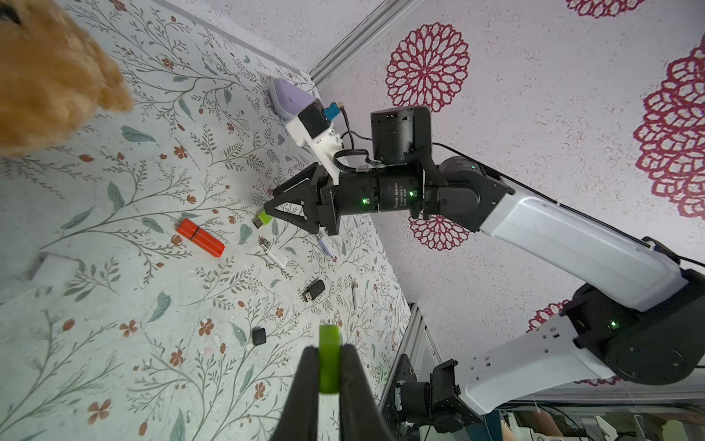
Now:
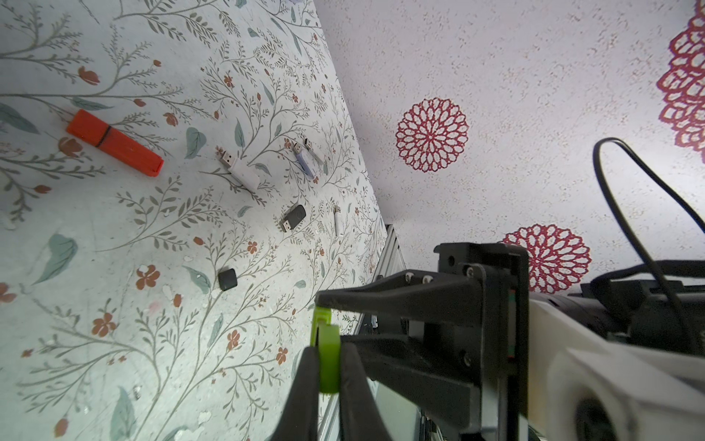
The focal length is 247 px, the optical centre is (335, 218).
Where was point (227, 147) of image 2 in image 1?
[266, 236]
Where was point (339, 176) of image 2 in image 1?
[356, 256]
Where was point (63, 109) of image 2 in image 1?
[177, 219]
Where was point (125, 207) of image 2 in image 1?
[199, 277]
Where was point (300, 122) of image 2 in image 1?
hidden
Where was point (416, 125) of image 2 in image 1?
hidden
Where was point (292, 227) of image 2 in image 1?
[313, 298]
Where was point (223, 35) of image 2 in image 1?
[269, 164]
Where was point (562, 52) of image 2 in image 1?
[539, 146]
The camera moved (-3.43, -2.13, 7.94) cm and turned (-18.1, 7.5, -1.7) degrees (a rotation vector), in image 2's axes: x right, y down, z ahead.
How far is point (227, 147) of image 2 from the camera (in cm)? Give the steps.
Same point in image 1: (266, 236)
Lens distortion: small
Without the rotation = (266, 236) rotated by (18.1, -7.5, 1.7) degrees = (227, 153)
Parallax in y = 153 - 147 = 6 px, too small to triangulate
Depth ≈ 27.4 cm
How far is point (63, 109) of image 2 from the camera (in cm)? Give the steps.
Same point in image 1: (177, 219)
Lens distortion: small
Without the rotation = (177, 219) rotated by (18.1, -7.5, 1.7) degrees = (117, 128)
Parallax in x = 117 - 63 = 54 px
Pixels from centre = 117 - 335 = -218 px
Depth = (focal length · move right - pixels from centre · move ahead) / parallax = (247 · (-3.43) - (-218) · 7.94) / 54 = (-847.21 - (-1730.92)) / 54 = 883.71 / 54 = 16.4 cm
